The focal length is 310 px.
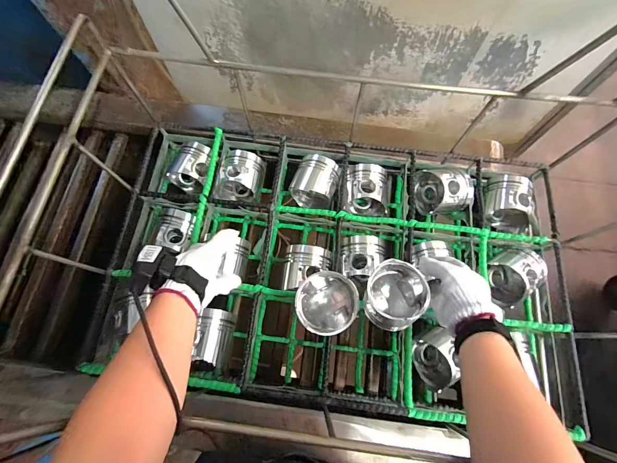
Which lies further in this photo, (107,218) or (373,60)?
(373,60)

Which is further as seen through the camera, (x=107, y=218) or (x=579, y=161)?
(x=579, y=161)

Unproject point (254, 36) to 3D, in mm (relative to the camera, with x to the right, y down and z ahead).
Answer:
(-181, -655, 1051)

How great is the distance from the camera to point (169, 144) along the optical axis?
2.296 ft

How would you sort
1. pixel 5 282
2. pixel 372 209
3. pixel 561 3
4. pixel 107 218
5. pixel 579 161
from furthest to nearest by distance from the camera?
pixel 579 161 → pixel 561 3 → pixel 107 218 → pixel 372 209 → pixel 5 282

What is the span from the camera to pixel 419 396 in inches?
23.49

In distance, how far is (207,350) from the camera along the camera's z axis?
0.528m

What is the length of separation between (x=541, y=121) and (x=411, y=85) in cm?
57.3

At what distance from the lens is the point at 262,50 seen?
1.104 meters

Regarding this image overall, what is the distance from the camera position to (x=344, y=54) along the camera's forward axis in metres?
1.089

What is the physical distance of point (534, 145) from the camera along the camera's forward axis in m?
1.358

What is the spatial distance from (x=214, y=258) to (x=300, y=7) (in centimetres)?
86.5

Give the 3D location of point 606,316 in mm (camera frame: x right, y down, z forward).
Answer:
(1310, 372, 1375)

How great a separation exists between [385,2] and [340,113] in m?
0.453

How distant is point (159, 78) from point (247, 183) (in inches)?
21.26

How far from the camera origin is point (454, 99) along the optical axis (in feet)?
3.959

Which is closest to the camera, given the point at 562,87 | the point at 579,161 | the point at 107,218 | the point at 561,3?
the point at 107,218

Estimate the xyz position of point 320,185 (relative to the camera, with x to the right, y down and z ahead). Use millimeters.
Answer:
(24, -90, 621)

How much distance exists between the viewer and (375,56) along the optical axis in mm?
1074

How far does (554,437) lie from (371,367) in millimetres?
338

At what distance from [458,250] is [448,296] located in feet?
0.825

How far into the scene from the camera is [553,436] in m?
0.278

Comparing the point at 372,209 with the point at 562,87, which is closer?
the point at 372,209
